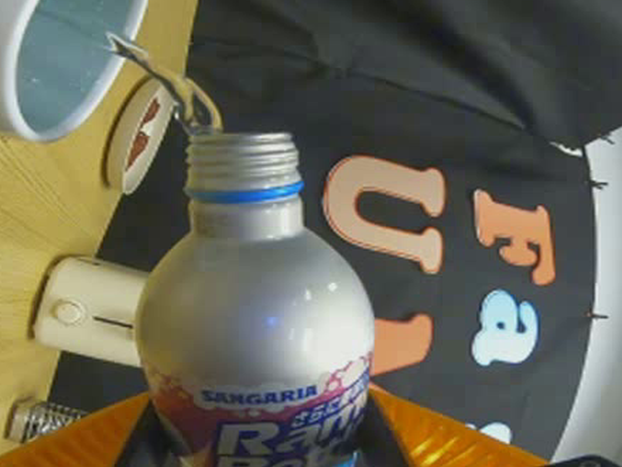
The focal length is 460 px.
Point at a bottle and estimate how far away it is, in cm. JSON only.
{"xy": [255, 326], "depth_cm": 10.0}
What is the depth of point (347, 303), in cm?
11.0
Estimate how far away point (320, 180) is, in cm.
100.2
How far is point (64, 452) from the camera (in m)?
0.100
